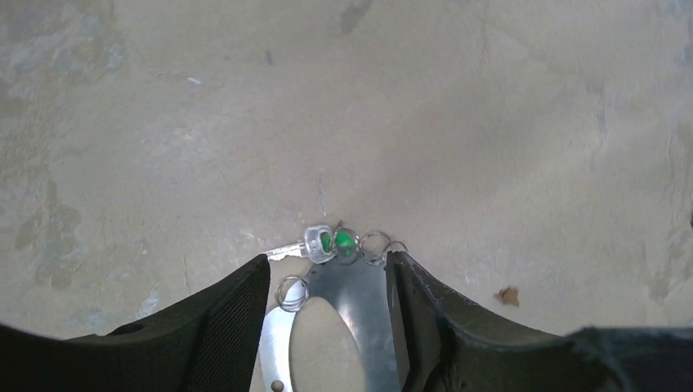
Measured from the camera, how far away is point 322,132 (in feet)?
0.791

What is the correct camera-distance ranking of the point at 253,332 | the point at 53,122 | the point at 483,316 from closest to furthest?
the point at 483,316
the point at 253,332
the point at 53,122

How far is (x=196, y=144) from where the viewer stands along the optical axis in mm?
239

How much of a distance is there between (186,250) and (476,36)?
0.249 metres

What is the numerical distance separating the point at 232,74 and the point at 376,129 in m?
0.105

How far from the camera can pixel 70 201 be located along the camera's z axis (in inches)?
9.37

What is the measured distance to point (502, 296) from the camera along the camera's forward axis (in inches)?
9.74

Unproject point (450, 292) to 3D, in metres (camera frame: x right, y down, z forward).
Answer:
(0.029, 0.027, 0.102)

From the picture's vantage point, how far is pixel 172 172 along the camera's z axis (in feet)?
0.785

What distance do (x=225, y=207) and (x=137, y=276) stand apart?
3.06 inches

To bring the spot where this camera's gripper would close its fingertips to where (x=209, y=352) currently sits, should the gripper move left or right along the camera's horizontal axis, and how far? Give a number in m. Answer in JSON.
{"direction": "left", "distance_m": 0.025}

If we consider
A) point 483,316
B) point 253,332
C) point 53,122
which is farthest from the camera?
point 53,122

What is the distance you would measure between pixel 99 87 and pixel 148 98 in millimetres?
34

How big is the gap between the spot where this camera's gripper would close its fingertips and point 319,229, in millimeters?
95

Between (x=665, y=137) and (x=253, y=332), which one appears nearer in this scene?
(x=253, y=332)

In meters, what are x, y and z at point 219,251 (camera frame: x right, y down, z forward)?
(-0.091, 0.036, 0.242)

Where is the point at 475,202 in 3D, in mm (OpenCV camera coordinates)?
(86, 2, 245)

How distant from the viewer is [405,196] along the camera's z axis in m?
0.244

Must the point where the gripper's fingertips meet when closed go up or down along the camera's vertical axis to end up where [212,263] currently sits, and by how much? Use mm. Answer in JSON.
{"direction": "down", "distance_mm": 20}

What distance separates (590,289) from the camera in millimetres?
249

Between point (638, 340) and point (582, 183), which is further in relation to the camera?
point (582, 183)

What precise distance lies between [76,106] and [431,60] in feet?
0.805

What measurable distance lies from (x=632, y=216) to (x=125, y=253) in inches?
14.08

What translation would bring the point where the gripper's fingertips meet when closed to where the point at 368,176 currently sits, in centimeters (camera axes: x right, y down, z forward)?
(1.9, -4.0, 9.5)

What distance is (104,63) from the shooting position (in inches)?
9.31

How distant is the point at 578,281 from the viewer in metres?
0.249

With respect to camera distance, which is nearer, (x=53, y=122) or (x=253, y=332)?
(x=253, y=332)
